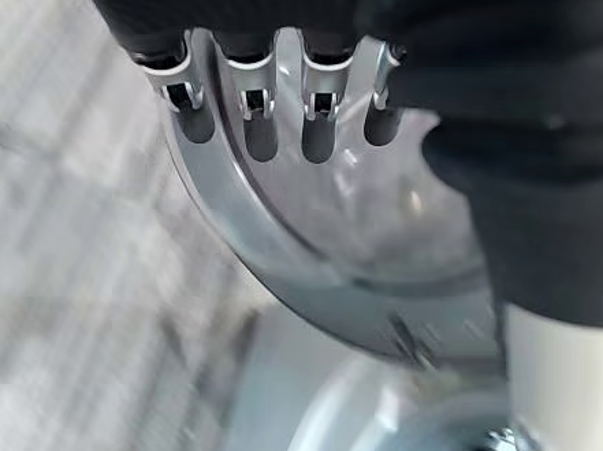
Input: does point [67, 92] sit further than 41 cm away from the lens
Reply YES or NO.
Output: YES.
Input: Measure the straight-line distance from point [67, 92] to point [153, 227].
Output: About 21.4 cm.
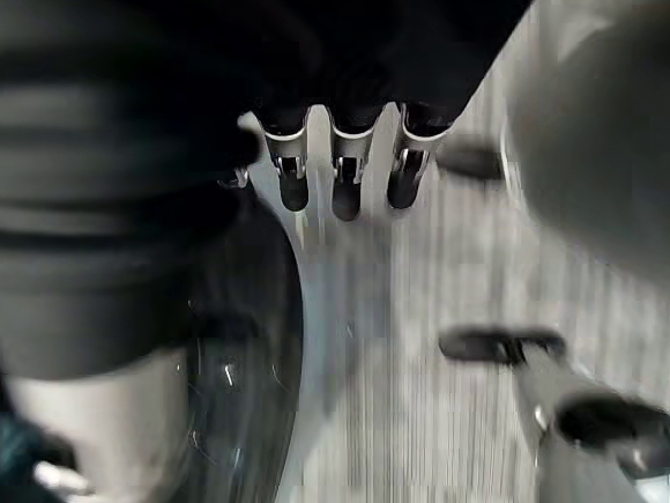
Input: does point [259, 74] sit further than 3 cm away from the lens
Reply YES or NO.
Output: YES.
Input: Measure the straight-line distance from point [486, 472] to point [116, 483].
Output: About 72.5 cm.
